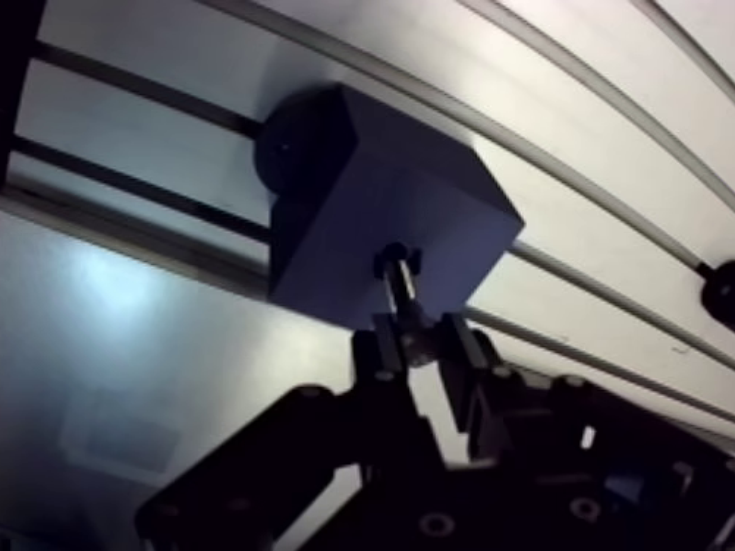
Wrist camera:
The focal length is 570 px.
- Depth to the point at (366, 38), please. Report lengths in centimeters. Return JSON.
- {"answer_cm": 22.8}
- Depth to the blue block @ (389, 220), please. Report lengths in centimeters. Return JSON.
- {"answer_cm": 20.3}
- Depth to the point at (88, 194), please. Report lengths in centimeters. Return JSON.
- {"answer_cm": 25.3}
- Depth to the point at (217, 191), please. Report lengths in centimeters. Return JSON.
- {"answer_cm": 26.2}
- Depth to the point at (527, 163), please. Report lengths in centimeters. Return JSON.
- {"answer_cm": 27.5}
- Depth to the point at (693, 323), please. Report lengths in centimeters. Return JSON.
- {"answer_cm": 36.8}
